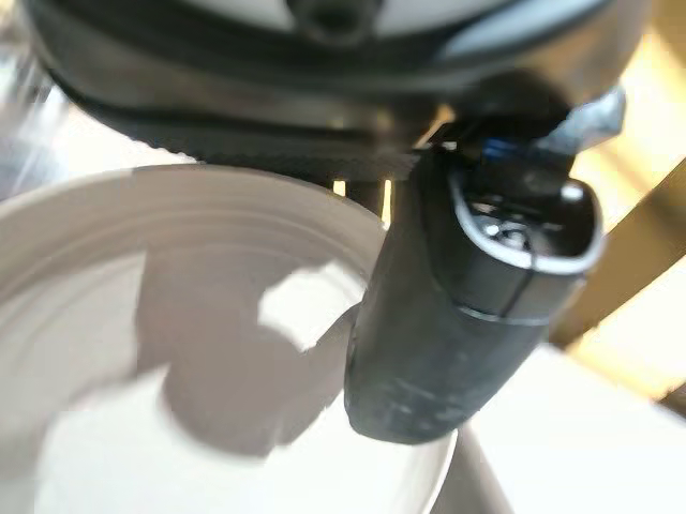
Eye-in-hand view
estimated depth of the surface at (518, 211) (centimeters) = 5.3
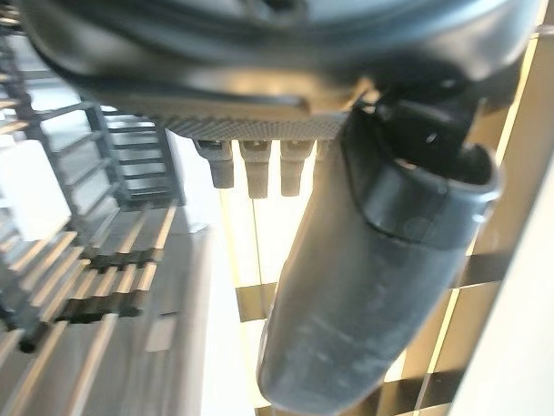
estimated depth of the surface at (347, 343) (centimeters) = 6.6
